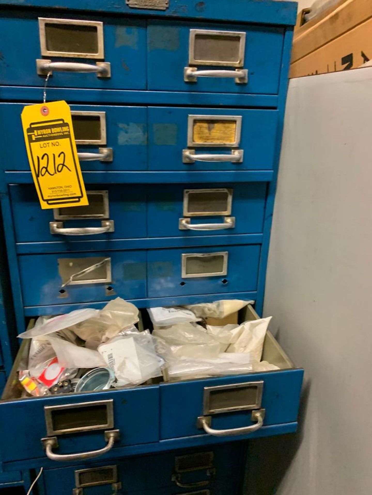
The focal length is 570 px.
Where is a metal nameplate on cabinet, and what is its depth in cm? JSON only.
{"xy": [79, 417], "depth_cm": 62.5}
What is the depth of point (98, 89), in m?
0.68
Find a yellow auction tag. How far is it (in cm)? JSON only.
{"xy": [53, 155], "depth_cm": 67.0}
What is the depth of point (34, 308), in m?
0.77
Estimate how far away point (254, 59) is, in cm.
70.4
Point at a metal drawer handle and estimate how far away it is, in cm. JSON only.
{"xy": [80, 455], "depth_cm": 62.3}
